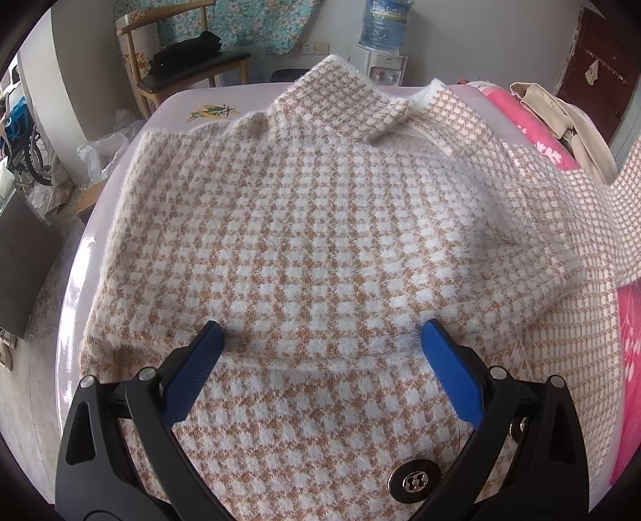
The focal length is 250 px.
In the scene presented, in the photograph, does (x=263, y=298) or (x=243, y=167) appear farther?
(x=243, y=167)

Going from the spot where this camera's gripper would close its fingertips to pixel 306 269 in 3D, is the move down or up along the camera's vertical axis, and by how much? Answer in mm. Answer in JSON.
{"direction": "up", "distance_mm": 28}

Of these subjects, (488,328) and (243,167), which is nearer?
(488,328)

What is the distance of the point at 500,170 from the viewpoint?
195mm

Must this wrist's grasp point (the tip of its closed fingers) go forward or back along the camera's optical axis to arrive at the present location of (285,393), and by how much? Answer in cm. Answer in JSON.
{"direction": "back", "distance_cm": 2.8}

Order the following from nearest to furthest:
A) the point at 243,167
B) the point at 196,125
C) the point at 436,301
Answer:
the point at 436,301 < the point at 243,167 < the point at 196,125

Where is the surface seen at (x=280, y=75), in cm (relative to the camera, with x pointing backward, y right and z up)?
(-102.8, -22.5, 95.2)

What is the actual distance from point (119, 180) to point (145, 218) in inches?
4.27

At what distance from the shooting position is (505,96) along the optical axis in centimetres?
31.9

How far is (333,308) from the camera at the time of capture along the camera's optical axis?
116 mm

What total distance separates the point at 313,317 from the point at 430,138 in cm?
22.9

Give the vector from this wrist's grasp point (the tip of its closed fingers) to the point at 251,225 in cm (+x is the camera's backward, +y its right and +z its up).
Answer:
(-1.1, -4.2, 5.3)

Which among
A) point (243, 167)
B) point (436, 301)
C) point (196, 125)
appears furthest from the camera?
point (196, 125)

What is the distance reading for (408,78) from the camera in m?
1.333

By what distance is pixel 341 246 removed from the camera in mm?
137

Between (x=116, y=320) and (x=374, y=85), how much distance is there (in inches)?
12.03

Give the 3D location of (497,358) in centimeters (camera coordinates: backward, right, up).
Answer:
(-10.7, 10.1, -5.9)

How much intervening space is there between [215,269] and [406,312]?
0.101 meters

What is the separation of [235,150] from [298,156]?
0.050 m

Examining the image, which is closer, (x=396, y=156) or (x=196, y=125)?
(x=396, y=156)

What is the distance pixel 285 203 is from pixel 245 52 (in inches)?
36.51

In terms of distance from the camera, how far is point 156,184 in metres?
0.138

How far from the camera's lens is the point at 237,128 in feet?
0.611

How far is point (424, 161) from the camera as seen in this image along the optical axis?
0.590ft

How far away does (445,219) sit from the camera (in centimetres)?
13.9

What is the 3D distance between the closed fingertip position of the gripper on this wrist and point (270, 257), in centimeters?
4.4

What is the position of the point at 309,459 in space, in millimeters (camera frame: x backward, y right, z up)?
(-86, -6, -95)
